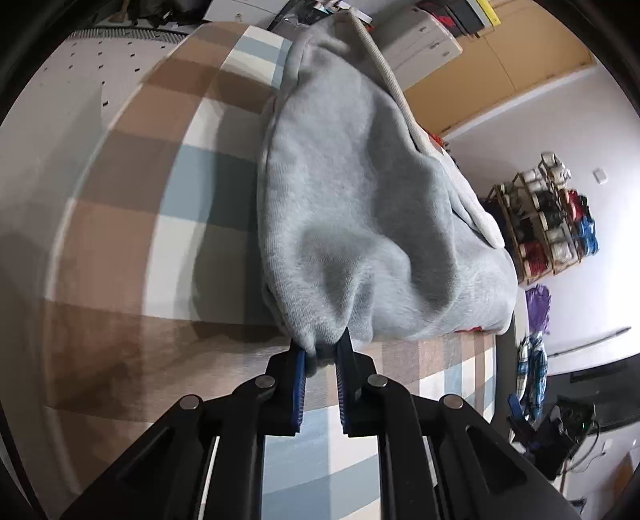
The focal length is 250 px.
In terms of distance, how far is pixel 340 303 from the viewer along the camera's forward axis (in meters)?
0.115

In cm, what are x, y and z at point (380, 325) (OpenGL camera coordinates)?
(3.6, -2.9, -14.5)

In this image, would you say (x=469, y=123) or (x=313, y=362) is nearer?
(x=313, y=362)

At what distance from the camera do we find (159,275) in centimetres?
11.9

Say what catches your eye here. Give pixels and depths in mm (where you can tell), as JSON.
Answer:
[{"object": "grey sweatshirt", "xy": [360, 208], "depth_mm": 164}, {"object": "checked table", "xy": [132, 248]}]

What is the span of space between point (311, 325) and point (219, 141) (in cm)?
15.1

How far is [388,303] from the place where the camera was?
0.143 metres

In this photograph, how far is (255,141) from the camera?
0.573 ft

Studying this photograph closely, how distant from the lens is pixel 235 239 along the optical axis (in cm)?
15.2

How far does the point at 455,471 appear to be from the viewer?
0.144 ft

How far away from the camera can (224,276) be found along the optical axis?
14.3 centimetres

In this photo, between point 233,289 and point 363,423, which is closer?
point 363,423

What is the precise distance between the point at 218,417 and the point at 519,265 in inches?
57.57

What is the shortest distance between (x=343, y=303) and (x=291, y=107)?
13.1cm

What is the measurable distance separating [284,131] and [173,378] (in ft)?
0.531

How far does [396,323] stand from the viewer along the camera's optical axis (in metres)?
0.148

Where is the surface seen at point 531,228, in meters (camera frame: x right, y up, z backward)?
(1.161, 0.266, -0.987)

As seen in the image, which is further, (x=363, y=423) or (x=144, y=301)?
(x=144, y=301)
